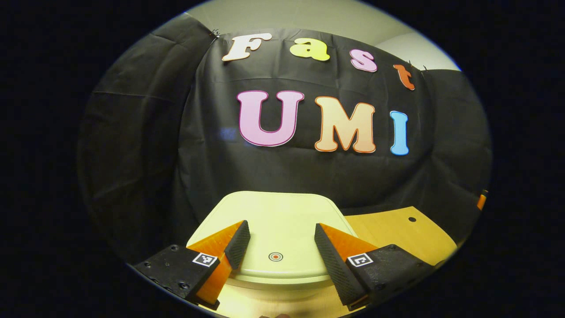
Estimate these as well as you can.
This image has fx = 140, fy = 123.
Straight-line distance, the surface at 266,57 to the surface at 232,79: 226 mm.
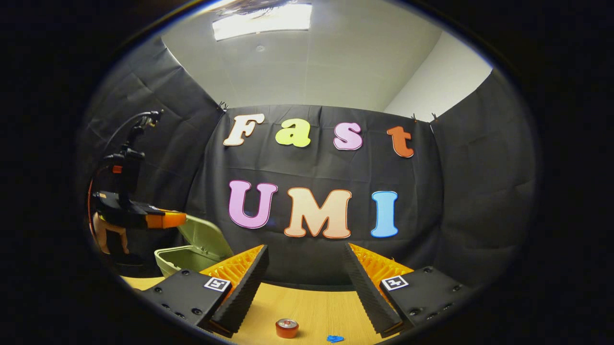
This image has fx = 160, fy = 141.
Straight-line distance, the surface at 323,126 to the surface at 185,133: 959 mm.
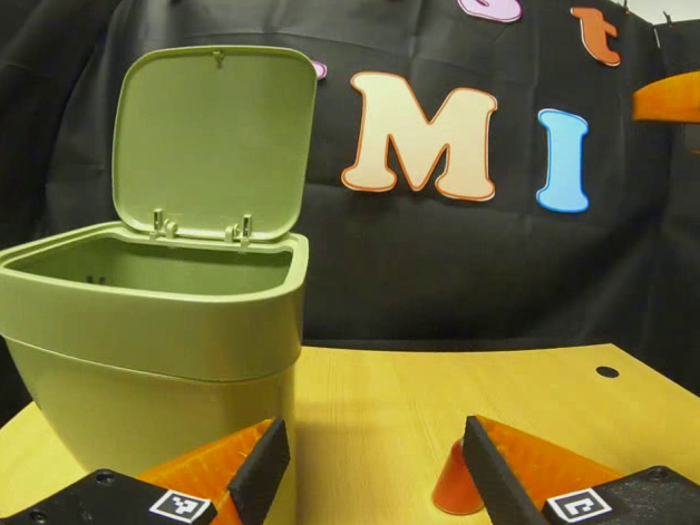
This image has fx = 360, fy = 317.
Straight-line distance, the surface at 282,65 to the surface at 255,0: 605 mm.
